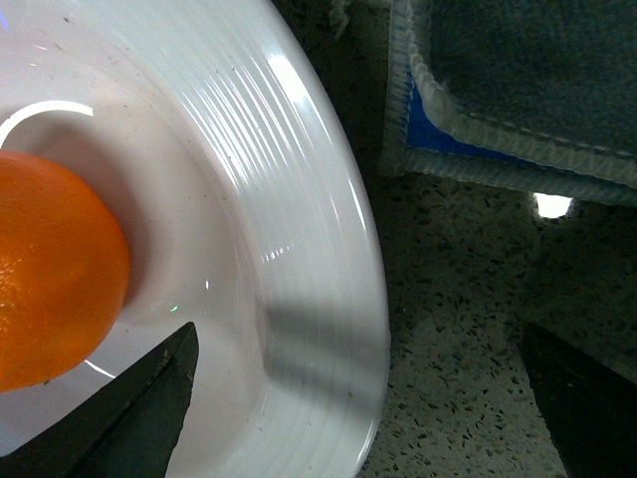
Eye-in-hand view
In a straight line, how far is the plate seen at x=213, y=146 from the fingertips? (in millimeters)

around 55 millimeters

